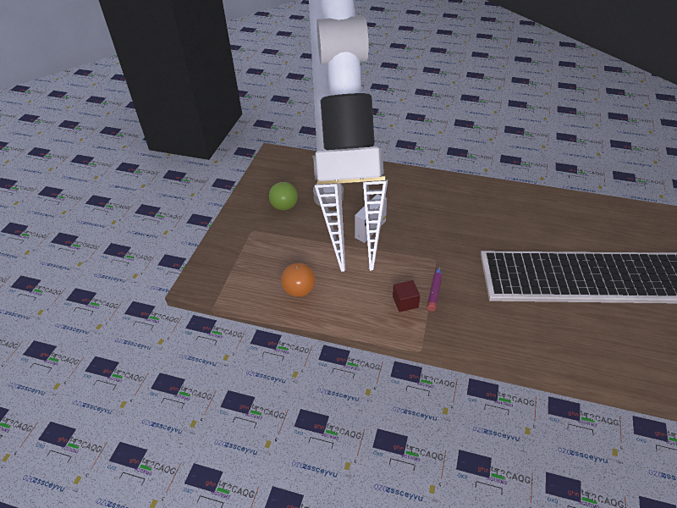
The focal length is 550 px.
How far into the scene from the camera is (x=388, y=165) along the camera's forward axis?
1430mm

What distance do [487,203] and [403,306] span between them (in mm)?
394

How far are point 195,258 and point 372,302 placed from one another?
40.8 cm

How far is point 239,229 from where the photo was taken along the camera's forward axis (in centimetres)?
128.1

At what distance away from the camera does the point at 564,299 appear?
1.102 meters

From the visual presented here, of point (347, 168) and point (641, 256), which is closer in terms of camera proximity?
point (347, 168)

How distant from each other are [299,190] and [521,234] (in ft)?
1.770

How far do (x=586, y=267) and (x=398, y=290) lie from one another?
1.336ft

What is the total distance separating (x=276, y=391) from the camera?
2035 millimetres

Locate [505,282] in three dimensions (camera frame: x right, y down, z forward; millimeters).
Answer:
(343, 58, 1128)

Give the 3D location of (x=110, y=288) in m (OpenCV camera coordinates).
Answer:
(-0.995, 0.150, 2.400)

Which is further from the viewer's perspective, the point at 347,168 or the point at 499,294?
the point at 499,294

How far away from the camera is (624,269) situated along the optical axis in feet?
3.750

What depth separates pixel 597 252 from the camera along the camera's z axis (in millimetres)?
1182

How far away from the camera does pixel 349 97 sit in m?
0.699

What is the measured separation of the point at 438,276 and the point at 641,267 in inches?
16.71

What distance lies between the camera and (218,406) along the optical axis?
1998 millimetres

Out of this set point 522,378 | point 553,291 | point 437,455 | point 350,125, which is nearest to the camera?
point 350,125

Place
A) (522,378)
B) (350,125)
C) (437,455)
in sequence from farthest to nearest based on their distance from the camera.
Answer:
1. (437,455)
2. (522,378)
3. (350,125)

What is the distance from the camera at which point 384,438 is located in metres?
1.901

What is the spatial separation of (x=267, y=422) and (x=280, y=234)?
948mm

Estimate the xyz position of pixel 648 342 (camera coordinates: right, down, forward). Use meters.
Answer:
(0.586, 0.167, 1.040)

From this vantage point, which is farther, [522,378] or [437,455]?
[437,455]
